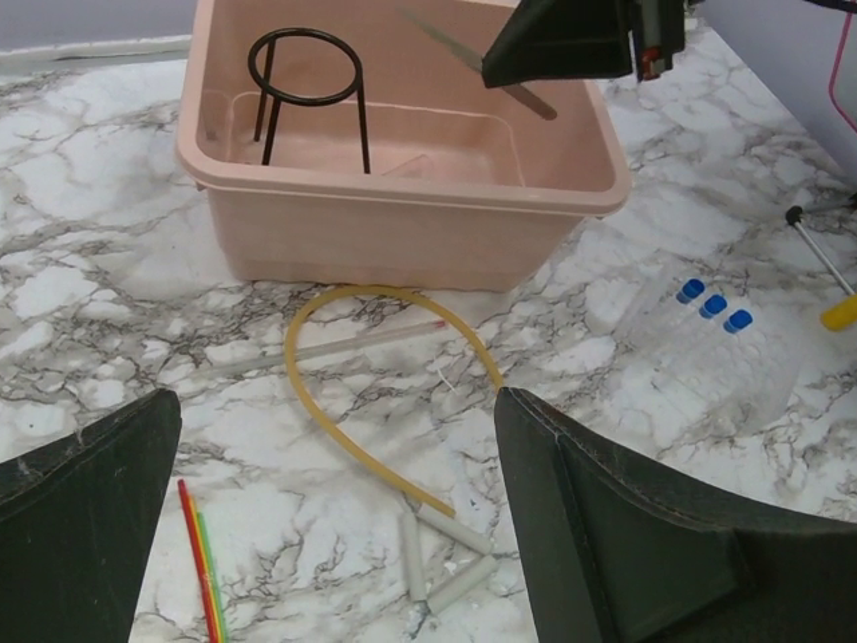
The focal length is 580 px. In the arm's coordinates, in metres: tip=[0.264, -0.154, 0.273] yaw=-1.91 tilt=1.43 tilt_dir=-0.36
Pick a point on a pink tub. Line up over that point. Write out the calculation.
Pink tub: pixel (459, 244)
Going straight down, the gripper lands at: (293, 571)
Error right in the image ≈ 0.103 m
Error up in the image ≈ 0.207 m
Image right, in the arm's axes = (cos(yaw), sin(yaw)) = (cos(-1.91), sin(-1.91)) = (-0.333, -0.943)
Image up, in the arm's axes = (-sin(yaw), cos(yaw)) = (0.943, -0.333)
Move = error right × image right + error up × image up = 0.103 × (-0.333, -0.943) + 0.207 × (0.943, -0.333) = (0.161, -0.166) m
Target = tip + move = (0.264, -0.154) + (0.161, -0.166) = (0.425, -0.320) m
Length of the move = √(0.161² + (-0.166)²) = 0.231 m
Already lined up (within 0.02 m)? 0.231 ≥ 0.02, so no
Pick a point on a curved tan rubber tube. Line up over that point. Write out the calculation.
Curved tan rubber tube: pixel (348, 291)
Going straight down, the gripper lands at: (293, 571)
Error right in the image ≈ 0.032 m
Error up in the image ≈ 0.213 m
Image right, in the arm's axes = (cos(yaw), sin(yaw)) = (cos(-1.91), sin(-1.91)) = (-0.333, -0.943)
Image up, in the arm's axes = (-sin(yaw), cos(yaw)) = (0.943, -0.333)
Move = error right × image right + error up × image up = 0.032 × (-0.333, -0.943) + 0.213 × (0.943, -0.333) = (0.190, -0.101) m
Target = tip + move = (0.264, -0.154) + (0.190, -0.101) = (0.454, -0.255) m
Length of the move = √(0.190² + (-0.101)²) = 0.215 m
Already lined up (within 0.02 m)? 0.215 ≥ 0.02, so no
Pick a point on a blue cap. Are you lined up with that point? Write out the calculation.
Blue cap: pixel (691, 291)
Going straight down, the gripper lands at: (293, 571)
Error right in the image ≈ 0.275 m
Error up in the image ≈ 0.181 m
Image right, in the arm's axes = (cos(yaw), sin(yaw)) = (cos(-1.91), sin(-1.91)) = (-0.333, -0.943)
Image up, in the arm's axes = (-sin(yaw), cos(yaw)) = (0.943, -0.333)
Move = error right × image right + error up × image up = 0.275 × (-0.333, -0.943) + 0.181 × (0.943, -0.333) = (0.079, -0.320) m
Target = tip + move = (0.264, -0.154) + (0.079, -0.320) = (0.343, -0.474) m
Length of the move = √(0.079² + (-0.320)²) = 0.330 m
Lined up (within 0.02 m)? 0.330 ≥ 0.02, so no
